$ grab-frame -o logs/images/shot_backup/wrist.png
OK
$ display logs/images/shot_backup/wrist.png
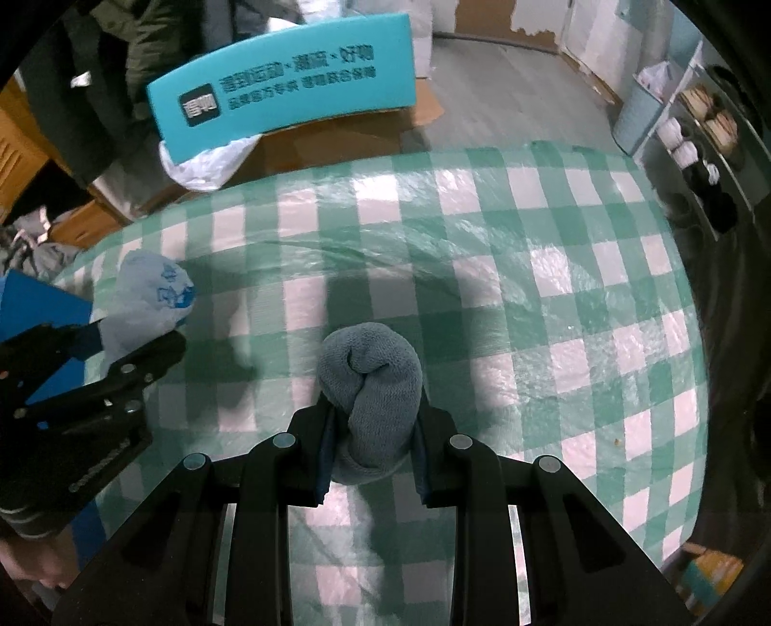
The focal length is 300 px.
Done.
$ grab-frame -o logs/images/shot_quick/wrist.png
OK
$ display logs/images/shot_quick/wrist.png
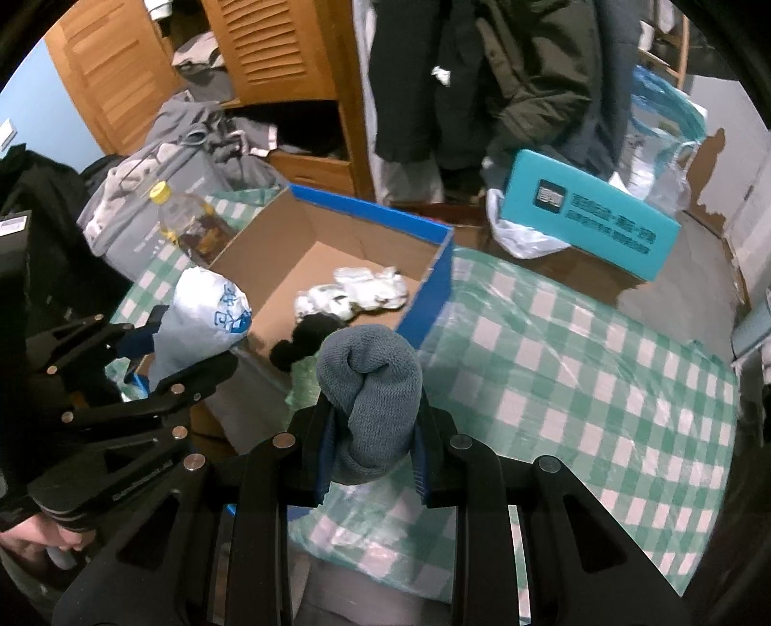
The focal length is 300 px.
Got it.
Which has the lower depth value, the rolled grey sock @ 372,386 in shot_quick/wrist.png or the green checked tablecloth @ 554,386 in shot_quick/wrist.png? rolled grey sock
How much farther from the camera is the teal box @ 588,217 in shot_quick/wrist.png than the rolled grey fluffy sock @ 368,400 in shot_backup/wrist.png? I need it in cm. 29.5
